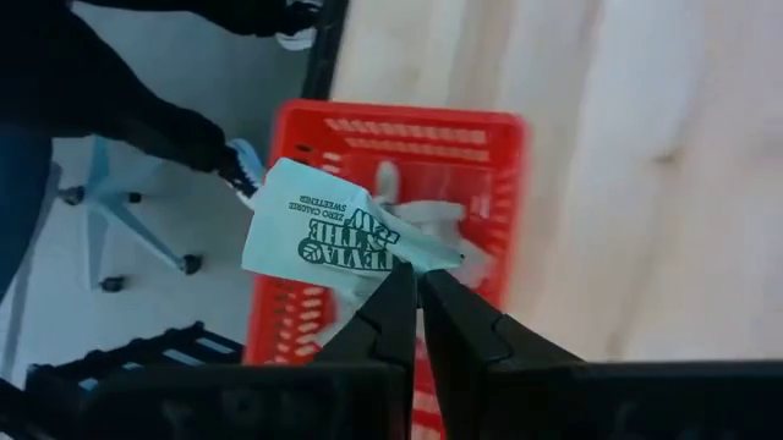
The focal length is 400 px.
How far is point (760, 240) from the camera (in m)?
0.173
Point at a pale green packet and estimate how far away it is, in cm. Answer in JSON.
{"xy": [327, 240], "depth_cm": 11.3}
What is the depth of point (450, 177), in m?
0.214
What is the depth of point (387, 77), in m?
0.230
